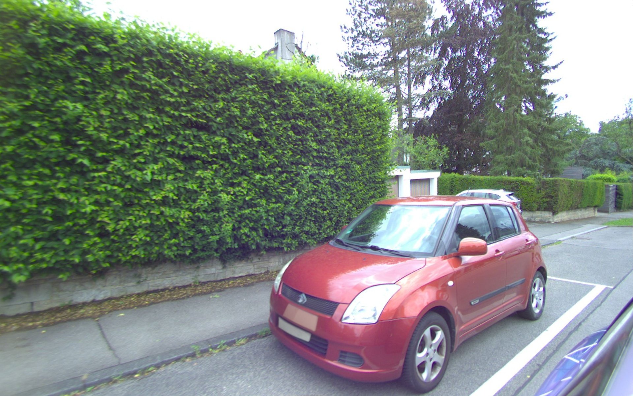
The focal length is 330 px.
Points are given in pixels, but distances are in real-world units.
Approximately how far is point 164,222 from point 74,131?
138cm

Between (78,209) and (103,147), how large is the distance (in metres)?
0.71

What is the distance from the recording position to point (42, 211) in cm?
349

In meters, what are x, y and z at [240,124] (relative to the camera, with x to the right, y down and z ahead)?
(-1.06, -0.99, 4.83)

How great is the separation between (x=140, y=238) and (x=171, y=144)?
3.98 feet

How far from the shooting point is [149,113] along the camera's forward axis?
13.4 ft

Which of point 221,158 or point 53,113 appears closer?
point 53,113

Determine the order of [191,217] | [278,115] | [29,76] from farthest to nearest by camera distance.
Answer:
[278,115], [191,217], [29,76]

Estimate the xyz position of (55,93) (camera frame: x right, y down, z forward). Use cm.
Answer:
(-266, -101, 340)

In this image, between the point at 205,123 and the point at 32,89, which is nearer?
the point at 32,89

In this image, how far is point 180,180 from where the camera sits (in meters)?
4.43

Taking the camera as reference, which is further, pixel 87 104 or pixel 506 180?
pixel 506 180

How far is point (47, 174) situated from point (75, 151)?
0.34m

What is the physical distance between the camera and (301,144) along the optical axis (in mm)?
5534

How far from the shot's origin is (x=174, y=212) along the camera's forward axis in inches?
167

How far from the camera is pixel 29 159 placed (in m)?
3.38

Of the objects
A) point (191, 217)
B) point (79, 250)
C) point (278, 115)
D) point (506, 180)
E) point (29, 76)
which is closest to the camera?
point (29, 76)

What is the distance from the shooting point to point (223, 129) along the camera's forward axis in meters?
4.67

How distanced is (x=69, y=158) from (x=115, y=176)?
1.56ft

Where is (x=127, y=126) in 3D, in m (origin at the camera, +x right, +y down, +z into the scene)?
(-2.19, -0.78, 3.89)

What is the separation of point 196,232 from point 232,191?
29.9 inches

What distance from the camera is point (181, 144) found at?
4.40 m

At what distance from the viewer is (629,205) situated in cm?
3039
